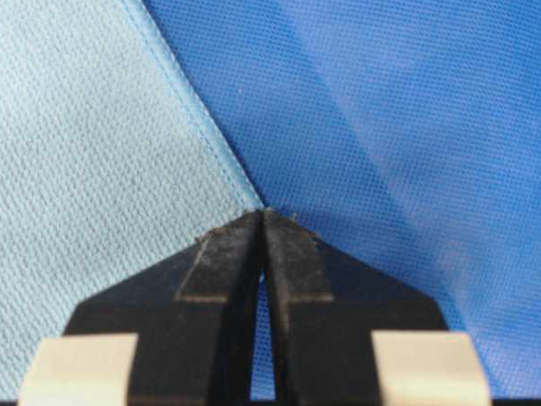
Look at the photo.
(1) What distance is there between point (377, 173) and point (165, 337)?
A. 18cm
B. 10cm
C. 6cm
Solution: B. 10cm
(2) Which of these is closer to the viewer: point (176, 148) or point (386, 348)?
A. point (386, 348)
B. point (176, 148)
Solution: A. point (386, 348)
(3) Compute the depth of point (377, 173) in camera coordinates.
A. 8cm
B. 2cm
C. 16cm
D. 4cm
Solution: C. 16cm
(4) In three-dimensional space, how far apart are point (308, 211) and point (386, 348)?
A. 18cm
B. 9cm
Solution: B. 9cm
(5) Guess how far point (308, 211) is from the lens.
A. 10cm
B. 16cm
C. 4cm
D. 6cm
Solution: B. 16cm
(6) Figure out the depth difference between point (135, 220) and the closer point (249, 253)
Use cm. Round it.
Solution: 4cm
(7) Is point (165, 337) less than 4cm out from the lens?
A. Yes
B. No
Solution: B. No
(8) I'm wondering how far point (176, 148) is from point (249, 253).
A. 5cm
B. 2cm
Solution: A. 5cm
